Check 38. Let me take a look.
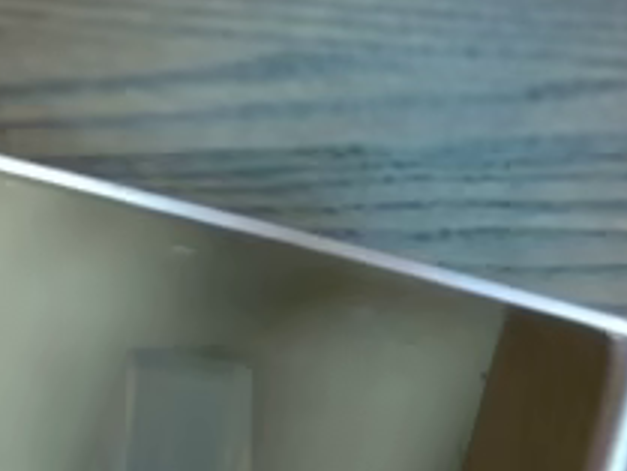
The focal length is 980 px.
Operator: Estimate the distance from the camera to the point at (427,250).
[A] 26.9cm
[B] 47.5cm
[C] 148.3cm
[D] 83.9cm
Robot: A
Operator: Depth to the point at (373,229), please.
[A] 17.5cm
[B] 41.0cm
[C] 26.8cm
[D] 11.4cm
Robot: C
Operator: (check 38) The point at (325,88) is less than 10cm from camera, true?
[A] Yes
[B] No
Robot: B
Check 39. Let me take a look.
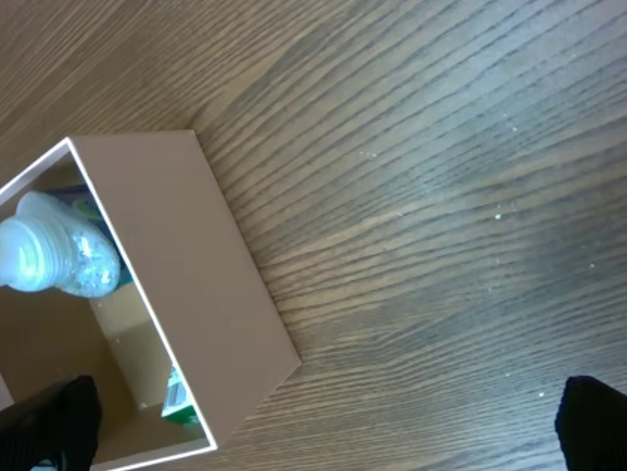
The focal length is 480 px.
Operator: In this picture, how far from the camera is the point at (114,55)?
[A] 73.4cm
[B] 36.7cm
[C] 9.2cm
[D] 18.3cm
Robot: B
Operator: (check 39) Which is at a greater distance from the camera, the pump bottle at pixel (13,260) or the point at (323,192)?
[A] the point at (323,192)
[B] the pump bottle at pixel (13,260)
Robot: A
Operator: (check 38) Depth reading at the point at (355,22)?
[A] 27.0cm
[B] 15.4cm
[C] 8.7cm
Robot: A
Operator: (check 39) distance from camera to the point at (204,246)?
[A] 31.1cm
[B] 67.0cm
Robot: A
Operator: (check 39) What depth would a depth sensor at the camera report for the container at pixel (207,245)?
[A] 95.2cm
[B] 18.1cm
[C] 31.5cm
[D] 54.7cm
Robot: C
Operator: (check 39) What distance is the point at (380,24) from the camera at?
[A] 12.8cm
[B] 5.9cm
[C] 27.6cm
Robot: C
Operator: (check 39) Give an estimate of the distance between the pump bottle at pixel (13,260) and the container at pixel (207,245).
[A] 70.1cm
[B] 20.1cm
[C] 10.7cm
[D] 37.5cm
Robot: C
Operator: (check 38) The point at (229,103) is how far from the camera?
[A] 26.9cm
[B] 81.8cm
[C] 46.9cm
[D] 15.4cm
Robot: A
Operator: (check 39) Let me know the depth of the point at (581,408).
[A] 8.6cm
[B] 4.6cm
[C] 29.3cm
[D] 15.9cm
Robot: A
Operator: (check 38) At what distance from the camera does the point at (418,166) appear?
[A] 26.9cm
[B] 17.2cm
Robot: A
